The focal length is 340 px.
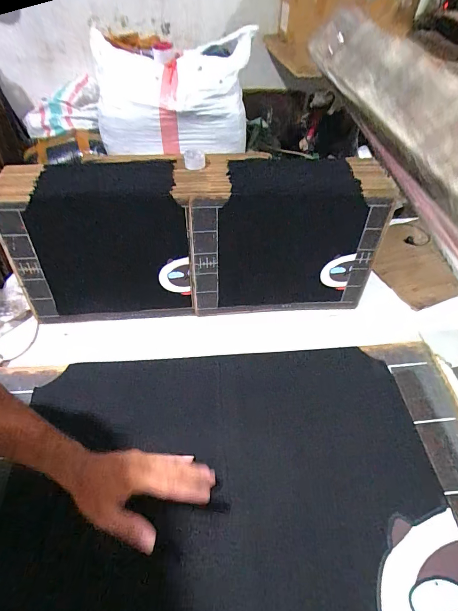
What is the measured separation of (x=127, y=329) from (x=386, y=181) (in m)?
1.307

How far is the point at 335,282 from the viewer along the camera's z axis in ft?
5.272

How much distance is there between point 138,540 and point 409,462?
1.285 feet

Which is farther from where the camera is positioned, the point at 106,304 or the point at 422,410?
the point at 106,304

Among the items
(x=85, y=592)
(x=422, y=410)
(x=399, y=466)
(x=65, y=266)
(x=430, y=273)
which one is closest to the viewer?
(x=85, y=592)

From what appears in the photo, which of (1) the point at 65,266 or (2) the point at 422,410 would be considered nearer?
(2) the point at 422,410

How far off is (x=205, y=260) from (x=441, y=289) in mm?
1282

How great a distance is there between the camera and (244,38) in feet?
4.074

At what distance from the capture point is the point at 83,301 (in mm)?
1578

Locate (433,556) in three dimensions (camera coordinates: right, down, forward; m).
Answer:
(0.261, 0.321, 0.436)

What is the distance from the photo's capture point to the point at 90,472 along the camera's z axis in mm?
414

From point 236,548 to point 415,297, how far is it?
5.690 feet

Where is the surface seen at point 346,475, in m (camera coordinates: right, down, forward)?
(0.170, 0.246, 0.494)

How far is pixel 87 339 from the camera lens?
1.637 meters

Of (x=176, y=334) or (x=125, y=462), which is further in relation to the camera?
(x=176, y=334)

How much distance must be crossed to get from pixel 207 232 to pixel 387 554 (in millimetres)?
1151

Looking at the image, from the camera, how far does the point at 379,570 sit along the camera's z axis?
42.4 cm

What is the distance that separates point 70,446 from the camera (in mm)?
427

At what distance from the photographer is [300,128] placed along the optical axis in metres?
1.944

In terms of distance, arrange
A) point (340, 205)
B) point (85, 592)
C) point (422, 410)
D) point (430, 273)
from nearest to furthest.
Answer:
point (85, 592)
point (422, 410)
point (340, 205)
point (430, 273)

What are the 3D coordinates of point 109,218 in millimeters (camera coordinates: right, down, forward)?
(-503, -365, 1435)

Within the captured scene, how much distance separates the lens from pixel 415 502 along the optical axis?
0.474 metres

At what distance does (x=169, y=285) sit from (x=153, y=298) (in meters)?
0.100
